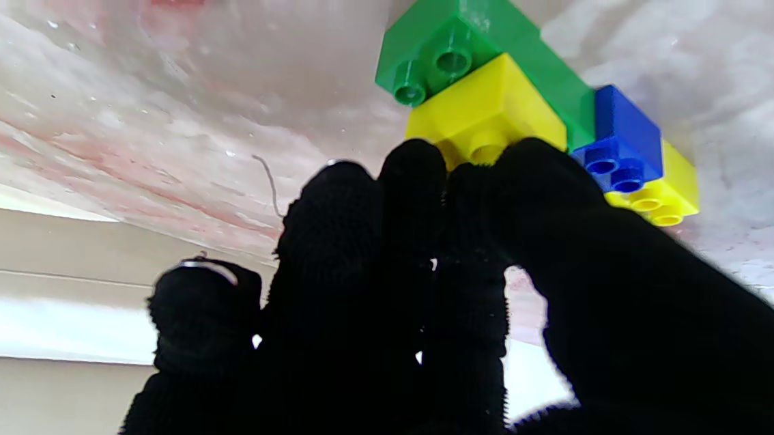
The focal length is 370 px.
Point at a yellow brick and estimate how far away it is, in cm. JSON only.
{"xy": [492, 111], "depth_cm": 9.2}
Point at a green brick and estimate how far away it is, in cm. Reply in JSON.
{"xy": [449, 35], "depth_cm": 9.1}
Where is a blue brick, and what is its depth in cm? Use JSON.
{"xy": [622, 158], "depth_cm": 12.0}
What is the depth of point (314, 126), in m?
0.171
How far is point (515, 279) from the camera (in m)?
0.339
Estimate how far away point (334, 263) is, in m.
0.083
